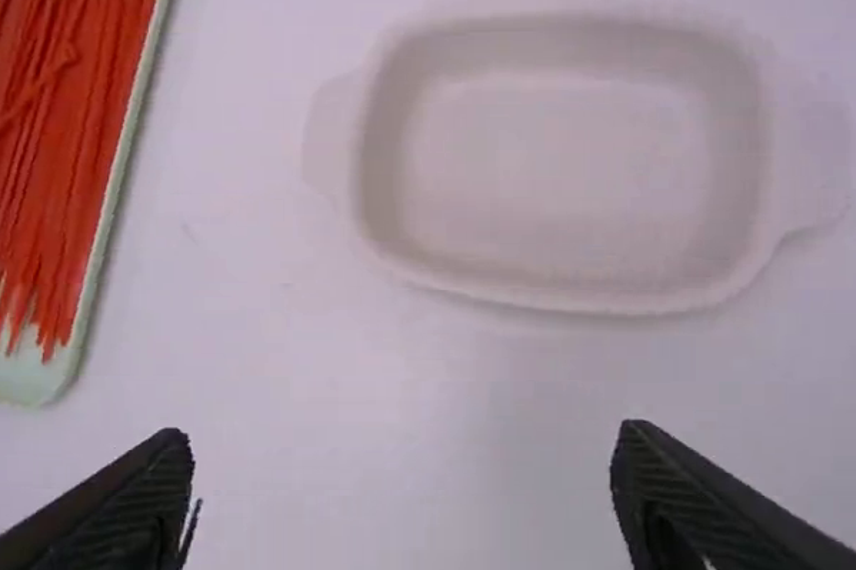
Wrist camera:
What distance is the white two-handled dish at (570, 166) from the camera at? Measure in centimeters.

29.1 cm.

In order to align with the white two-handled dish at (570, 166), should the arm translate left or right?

right

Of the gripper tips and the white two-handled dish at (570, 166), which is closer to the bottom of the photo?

The gripper tips.

